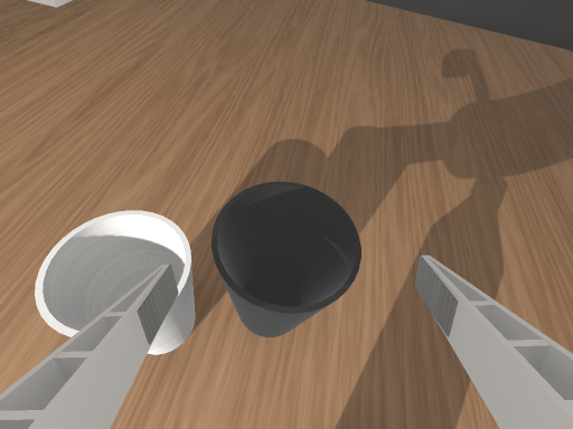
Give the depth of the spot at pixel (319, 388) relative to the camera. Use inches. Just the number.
8
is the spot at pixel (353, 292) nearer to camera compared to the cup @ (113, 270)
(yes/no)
No
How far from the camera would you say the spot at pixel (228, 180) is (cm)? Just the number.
31
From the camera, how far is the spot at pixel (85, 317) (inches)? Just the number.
6
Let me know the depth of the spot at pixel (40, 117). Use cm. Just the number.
33
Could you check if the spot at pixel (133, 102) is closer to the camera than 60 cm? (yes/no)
Yes
